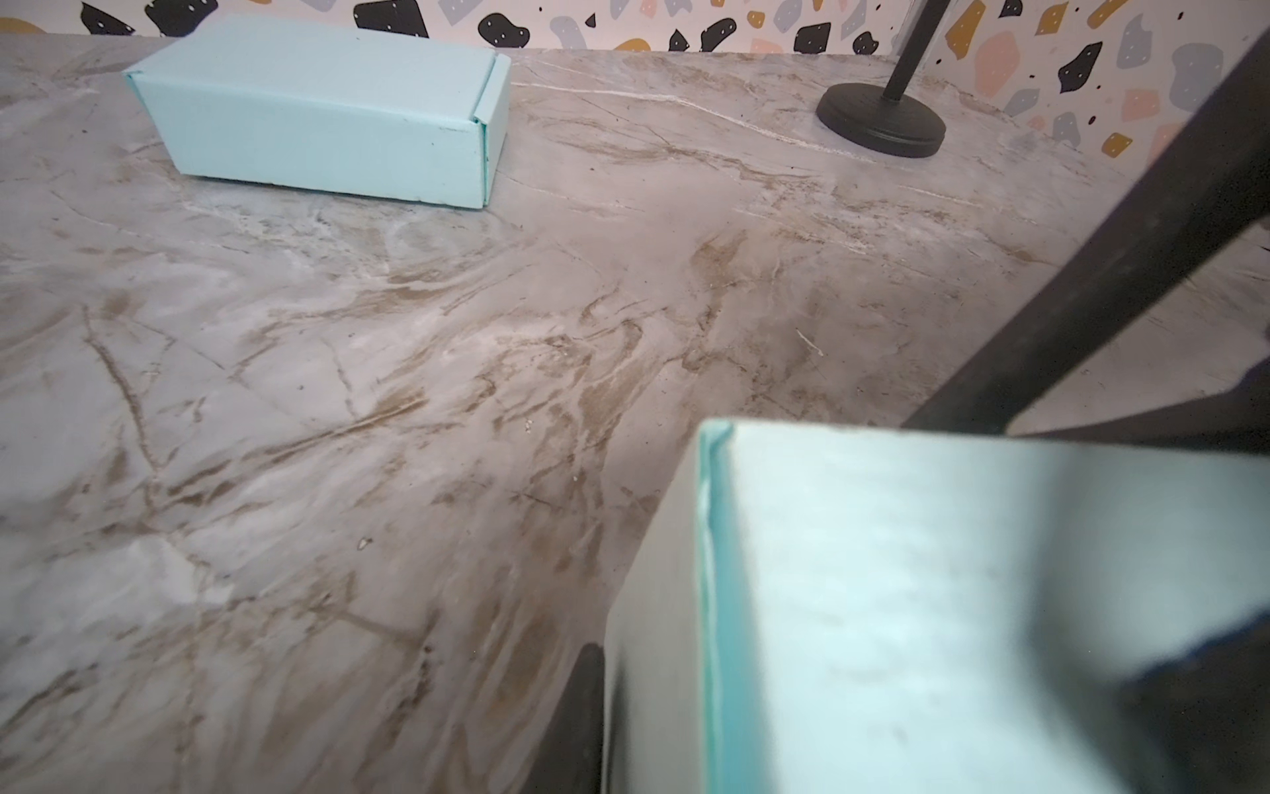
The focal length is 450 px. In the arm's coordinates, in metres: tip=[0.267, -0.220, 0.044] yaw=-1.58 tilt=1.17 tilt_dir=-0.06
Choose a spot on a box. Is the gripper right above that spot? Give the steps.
Box: pixel (288, 103)
Spot straight below the gripper: (623, 676)
Gap right in the image ≈ -0.158 m
Gap up in the image ≈ 0.218 m
Image right, in the arm's axes = (cos(yaw), sin(yaw)) = (cos(-1.58), sin(-1.58)) = (-0.009, -1.000)
Image up, in the arm's axes = (-sin(yaw), cos(yaw)) = (1.000, -0.009)
Move = gap right × image right + gap up × image up = -0.158 × (-0.009, -1.000) + 0.218 × (1.000, -0.009) = (0.219, 0.156) m
Target = tip + move = (0.267, -0.220) + (0.219, 0.156) = (0.486, -0.064) m
Distance to move = √(0.219² + 0.156²) = 0.269 m
Lined up (within 0.02 m)? 0.269 ≥ 0.02, so no
